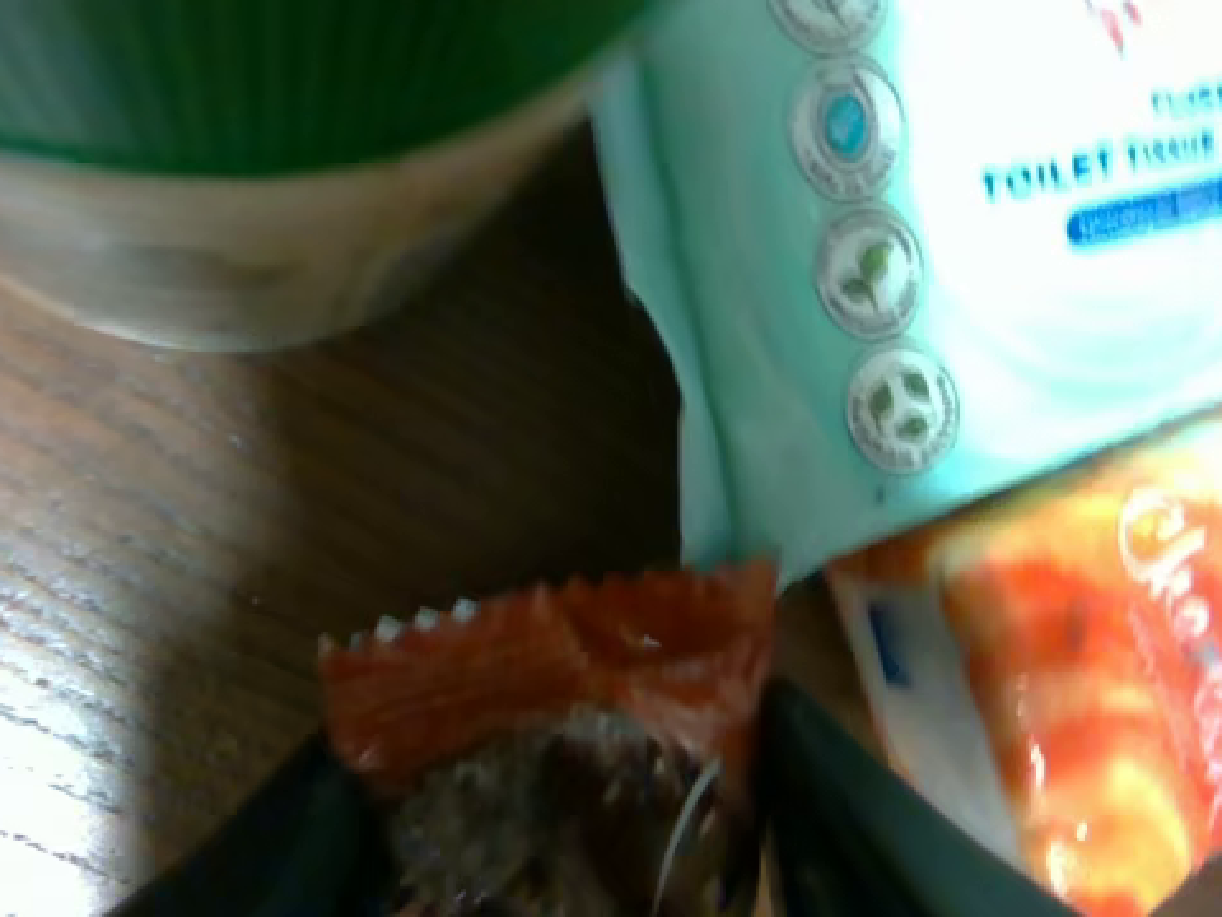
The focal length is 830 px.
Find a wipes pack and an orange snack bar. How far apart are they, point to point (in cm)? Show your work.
Wipes pack: at (996, 215), depth ≈ 9.3 cm
Orange snack bar: at (1113, 632), depth ≈ 9.7 cm
Offset in the image plane ≈ 5.1 cm
Depth offset = 9.7 − 9.3 = 0.4 cm
Total distance = √(offset in the image plane² + depth offset²) = √(5.1² + 0.4²) = 5.1 cm
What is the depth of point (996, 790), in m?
0.097
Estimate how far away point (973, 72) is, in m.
0.092
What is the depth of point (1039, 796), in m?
0.094
